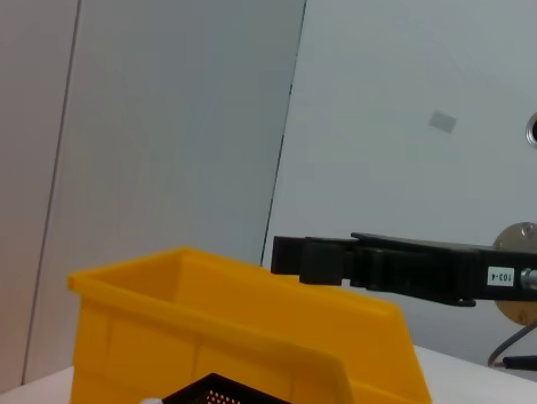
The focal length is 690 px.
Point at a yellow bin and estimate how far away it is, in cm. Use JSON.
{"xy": [173, 318], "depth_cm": 41.2}
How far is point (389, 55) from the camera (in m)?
0.893
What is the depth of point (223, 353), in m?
0.402
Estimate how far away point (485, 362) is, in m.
0.878
